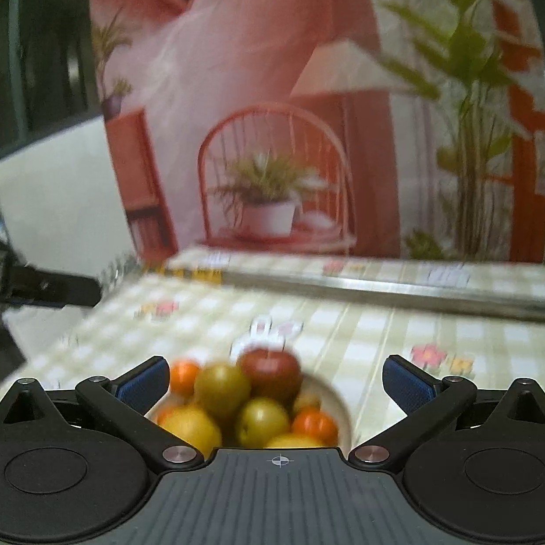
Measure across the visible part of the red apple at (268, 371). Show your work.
True span ≈ 4.5 cm
Edges: (263, 396), (274, 349)
Span in pixels = √((274 − 263)² + (396 − 349)²) = 48 px
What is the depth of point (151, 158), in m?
0.865
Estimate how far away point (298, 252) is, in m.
0.862
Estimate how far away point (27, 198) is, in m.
1.182
